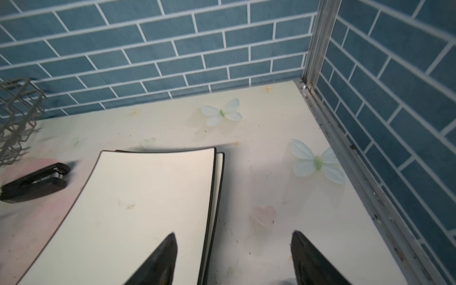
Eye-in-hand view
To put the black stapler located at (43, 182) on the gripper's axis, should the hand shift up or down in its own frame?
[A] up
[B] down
[B] down
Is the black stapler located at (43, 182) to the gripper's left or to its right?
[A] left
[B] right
[A] left
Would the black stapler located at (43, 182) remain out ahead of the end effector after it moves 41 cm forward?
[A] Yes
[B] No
[B] No
